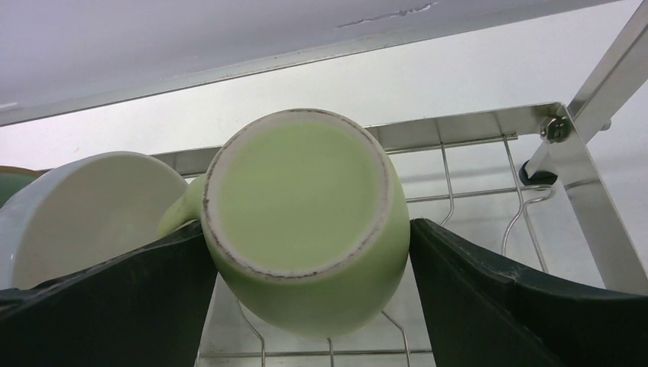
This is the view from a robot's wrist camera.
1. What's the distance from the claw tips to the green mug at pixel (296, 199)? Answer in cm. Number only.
5
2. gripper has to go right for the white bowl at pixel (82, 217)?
No.
